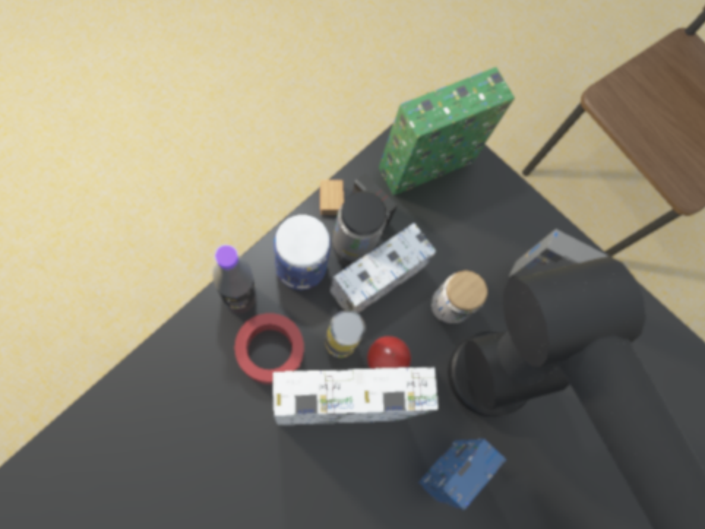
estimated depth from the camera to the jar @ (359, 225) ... 93 cm
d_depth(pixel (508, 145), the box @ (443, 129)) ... 121 cm
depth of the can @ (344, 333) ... 90 cm
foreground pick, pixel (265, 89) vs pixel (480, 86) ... Pixel (480, 86)
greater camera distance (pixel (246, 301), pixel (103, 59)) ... Pixel (103, 59)
